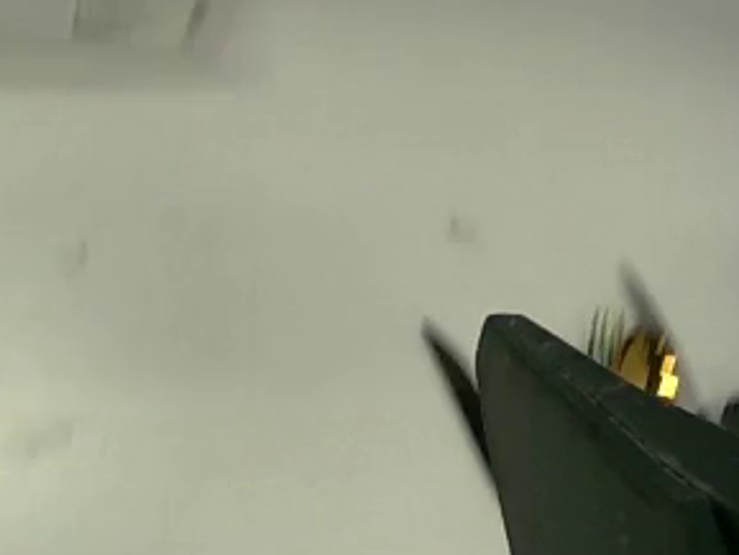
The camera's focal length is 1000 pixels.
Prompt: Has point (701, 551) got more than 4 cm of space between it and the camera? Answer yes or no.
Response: Yes.

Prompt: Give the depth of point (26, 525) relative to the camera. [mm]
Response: 401

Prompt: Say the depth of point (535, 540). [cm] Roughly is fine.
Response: 13

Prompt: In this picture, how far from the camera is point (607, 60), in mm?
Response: 606

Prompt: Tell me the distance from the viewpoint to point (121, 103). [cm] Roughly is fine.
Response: 49

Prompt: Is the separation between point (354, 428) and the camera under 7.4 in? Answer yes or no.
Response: No.

